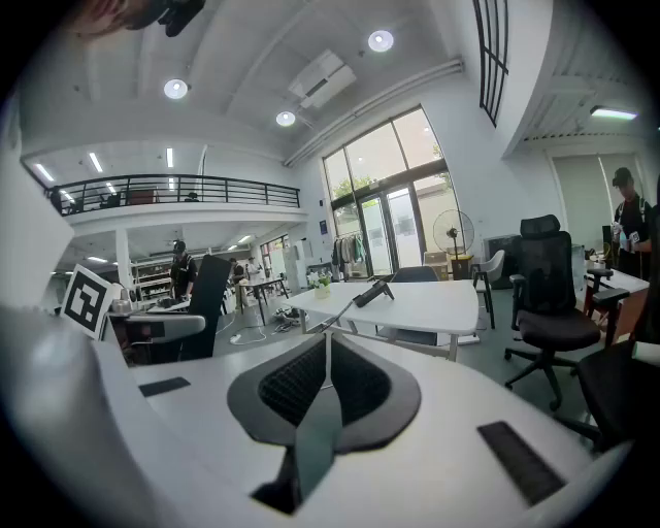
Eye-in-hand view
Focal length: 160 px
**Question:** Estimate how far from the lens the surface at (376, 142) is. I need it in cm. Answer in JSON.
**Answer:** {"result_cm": 384.9}

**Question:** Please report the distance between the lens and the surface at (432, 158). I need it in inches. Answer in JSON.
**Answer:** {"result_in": 117.5}

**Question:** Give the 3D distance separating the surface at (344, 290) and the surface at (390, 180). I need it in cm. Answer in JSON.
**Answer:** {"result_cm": 377.0}

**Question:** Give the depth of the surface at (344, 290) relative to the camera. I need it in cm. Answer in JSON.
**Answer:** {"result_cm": 118.5}

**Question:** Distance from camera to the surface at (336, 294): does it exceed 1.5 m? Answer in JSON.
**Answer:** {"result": false}

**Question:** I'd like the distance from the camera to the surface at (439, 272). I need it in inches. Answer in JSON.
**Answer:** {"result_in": 103.5}

